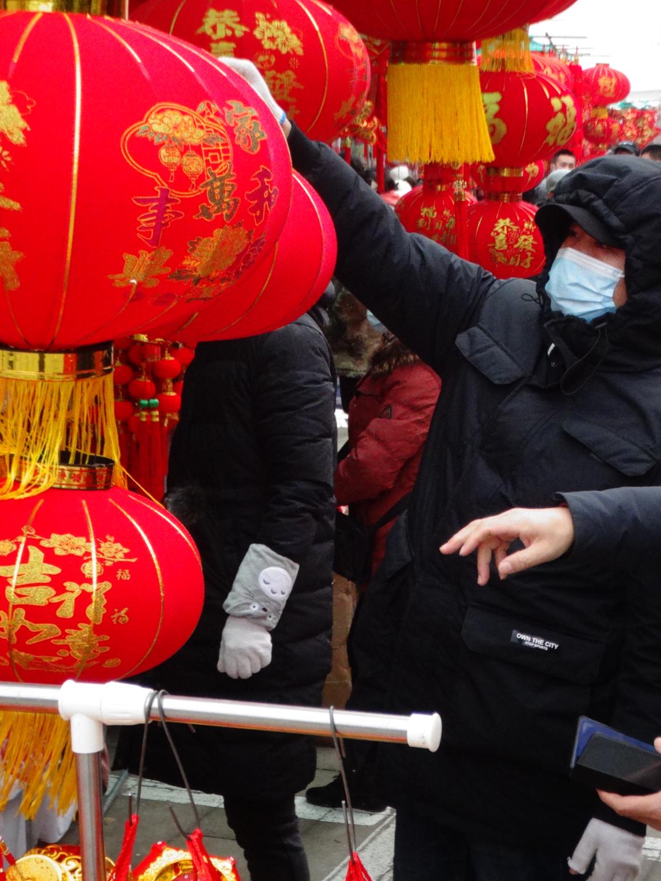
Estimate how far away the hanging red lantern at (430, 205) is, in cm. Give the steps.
Edge pixels: (461, 166), (462, 257)
Real size ≈ 31.1 cm
Size in pixels = √((462 - 461)² + (257 - 166)²) = 91 px
Focal length ≈ 1200 px
Distance = focal length × real size / size in pixels = 1200 × 31.1 / 91 = 410.1 cm
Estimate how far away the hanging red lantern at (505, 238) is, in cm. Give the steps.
Edge pixels: (465, 238), (542, 238)
Real size ≈ 29.0 cm
Size in pixels = 542 - 465 = 77 px
Distance = focal length × real size / size in pixels = 1200 × 29.0 / 77 = 451.9 cm
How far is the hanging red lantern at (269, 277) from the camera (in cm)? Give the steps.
Edge pixels: (303, 178), (153, 337)
Real size ≈ 33.4 cm
Size in pixels = √((303 - 153)² + (337 - 178)²) = 219 px
Distance = focal length × real size / size in pixels = 1200 × 33.4 / 219 = 183.0 cm
